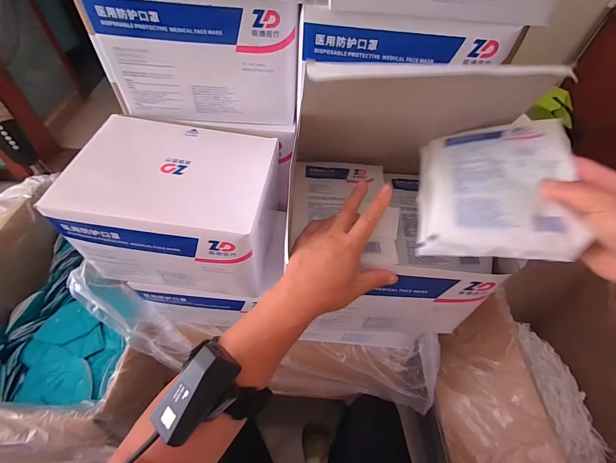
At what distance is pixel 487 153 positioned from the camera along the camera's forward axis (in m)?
0.321

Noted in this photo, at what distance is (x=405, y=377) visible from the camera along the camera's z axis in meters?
0.650

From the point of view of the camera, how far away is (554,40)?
3.892 feet

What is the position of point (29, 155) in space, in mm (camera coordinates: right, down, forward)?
(-860, -234, 941)

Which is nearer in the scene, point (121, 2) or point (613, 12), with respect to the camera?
point (121, 2)

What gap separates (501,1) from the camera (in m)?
0.336

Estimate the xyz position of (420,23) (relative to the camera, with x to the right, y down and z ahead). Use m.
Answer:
(0.129, -0.238, 0.349)

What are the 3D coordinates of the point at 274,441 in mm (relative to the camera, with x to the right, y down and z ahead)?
(-159, 979, 1425)

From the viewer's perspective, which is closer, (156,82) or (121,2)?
(121,2)

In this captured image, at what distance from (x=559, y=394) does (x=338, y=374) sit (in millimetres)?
694

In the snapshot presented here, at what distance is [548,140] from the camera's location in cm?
31.2

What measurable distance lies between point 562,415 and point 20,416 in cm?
121.4

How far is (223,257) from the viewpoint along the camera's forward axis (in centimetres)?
39.7

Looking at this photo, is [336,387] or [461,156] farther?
[336,387]

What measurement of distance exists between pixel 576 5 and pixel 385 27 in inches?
50.91

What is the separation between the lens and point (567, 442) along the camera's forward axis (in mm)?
787

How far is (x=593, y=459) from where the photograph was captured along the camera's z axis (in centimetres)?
79.4

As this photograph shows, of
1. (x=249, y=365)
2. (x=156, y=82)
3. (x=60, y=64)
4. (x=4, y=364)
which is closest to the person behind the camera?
(x=249, y=365)

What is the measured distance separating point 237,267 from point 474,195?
299 millimetres

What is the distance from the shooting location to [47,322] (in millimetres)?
758

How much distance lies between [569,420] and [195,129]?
1.144m

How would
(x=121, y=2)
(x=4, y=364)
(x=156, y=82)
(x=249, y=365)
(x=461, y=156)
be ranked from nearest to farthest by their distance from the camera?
(x=249, y=365)
(x=461, y=156)
(x=121, y=2)
(x=156, y=82)
(x=4, y=364)

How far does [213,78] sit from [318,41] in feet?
0.533
